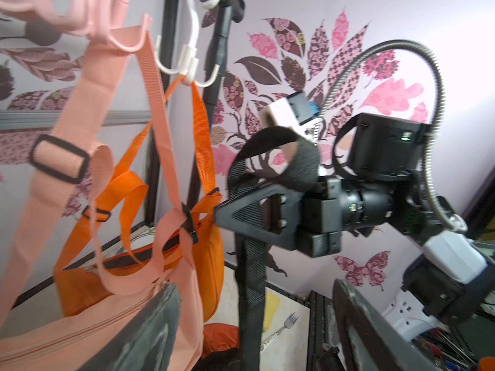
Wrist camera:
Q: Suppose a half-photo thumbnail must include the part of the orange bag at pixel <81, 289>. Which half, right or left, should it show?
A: left
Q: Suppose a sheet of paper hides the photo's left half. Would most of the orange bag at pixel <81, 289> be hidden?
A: yes
